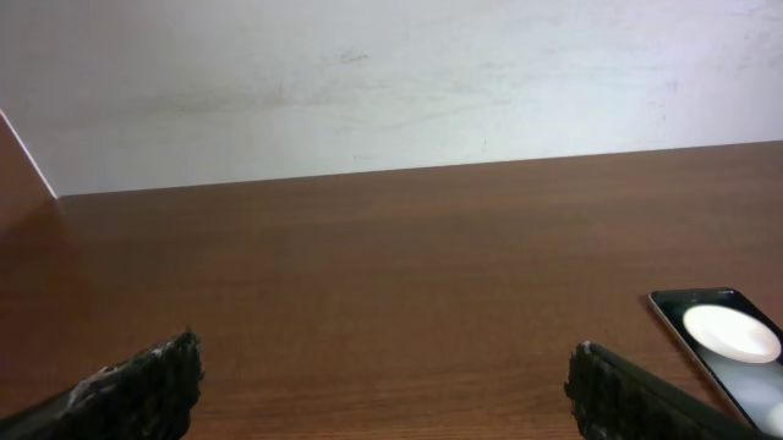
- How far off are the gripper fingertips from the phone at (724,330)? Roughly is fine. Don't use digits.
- Thirty-two centimetres
